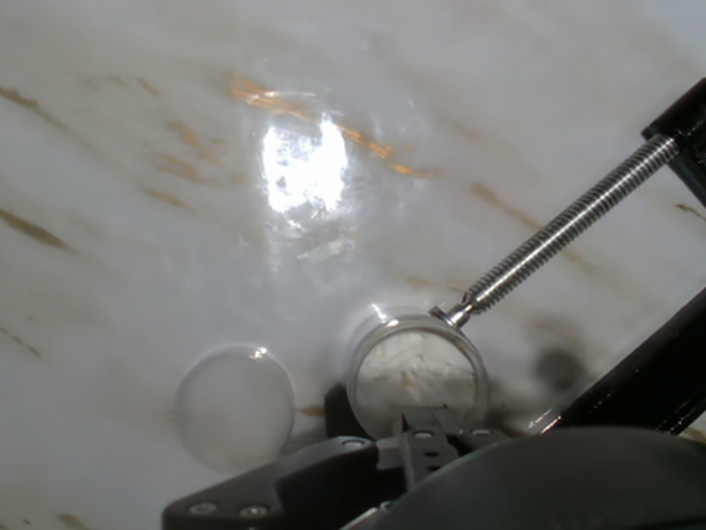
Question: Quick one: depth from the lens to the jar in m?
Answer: Around 0.324 metres

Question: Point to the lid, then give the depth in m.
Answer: 236,405, 0.373 metres

